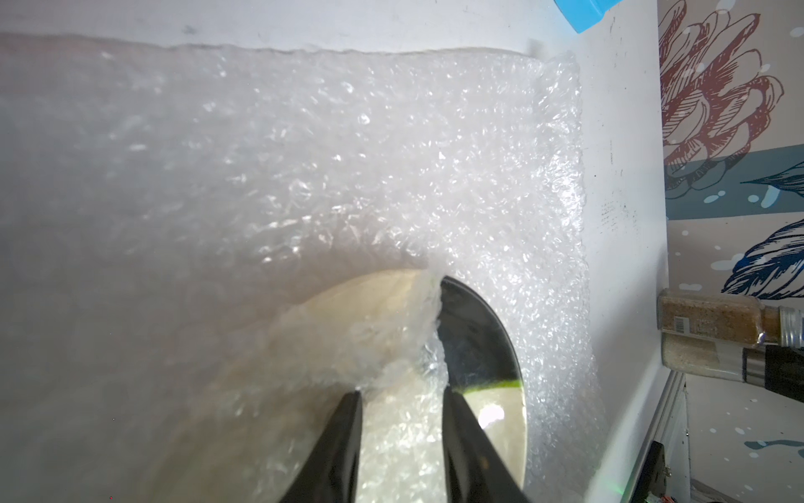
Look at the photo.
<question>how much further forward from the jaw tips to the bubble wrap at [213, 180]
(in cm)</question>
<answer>1.1 centimetres.</answer>
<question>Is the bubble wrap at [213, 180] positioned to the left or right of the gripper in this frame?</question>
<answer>Left.</answer>
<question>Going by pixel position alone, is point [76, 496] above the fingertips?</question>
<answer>No.</answer>
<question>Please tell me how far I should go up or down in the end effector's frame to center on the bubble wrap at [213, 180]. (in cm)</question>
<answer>6.9 centimetres up.</answer>
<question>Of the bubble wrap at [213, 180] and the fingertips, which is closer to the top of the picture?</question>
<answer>The bubble wrap at [213, 180].</answer>
